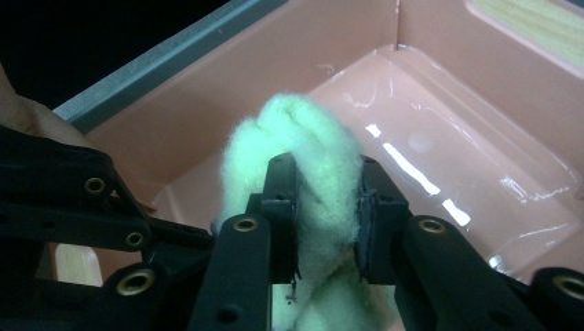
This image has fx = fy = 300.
range to point column 446, row 232	0.069 m
estimated 3D distance, point column 456, row 236 to point column 200, row 71	0.162 m
the green glove @ column 296, row 124 z-depth	0.093 m
point column 167, row 174 distance to camera	0.223 m
point column 101, row 163 depth	0.080 m
farther target (point column 72, row 123, point column 456, row 236)	point column 72, row 123
depth at point column 200, row 71	0.179 m
